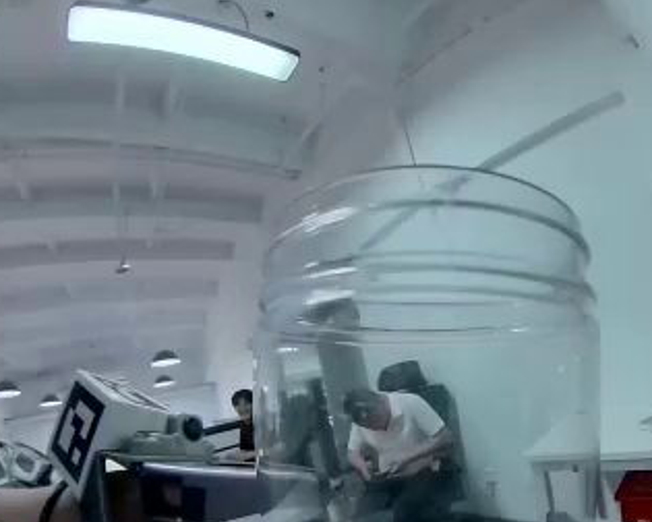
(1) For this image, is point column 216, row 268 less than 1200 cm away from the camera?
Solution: Yep.
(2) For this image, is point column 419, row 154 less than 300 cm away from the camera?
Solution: Yep.
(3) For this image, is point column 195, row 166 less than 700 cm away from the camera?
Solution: Yep.
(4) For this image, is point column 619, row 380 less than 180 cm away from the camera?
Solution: Yep.
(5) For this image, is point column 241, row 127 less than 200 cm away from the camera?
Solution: Nope.
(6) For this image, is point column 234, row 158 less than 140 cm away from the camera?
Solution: Nope.
